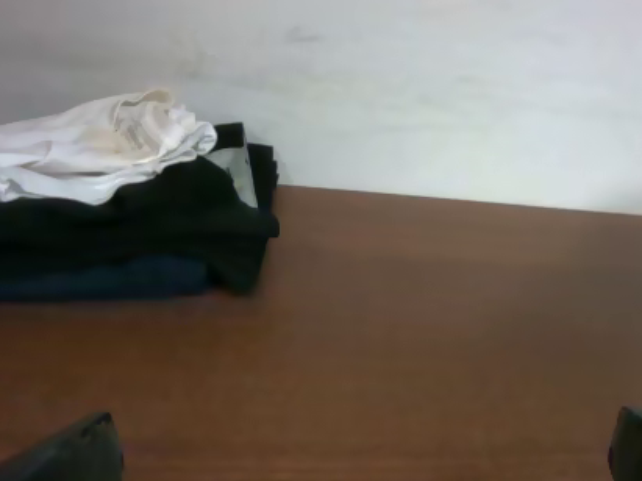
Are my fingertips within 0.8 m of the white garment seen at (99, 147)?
yes

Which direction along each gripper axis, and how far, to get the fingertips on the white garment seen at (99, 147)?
left 0.229 m, down 0.031 m and forward 0.350 m

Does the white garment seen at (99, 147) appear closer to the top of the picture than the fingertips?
yes

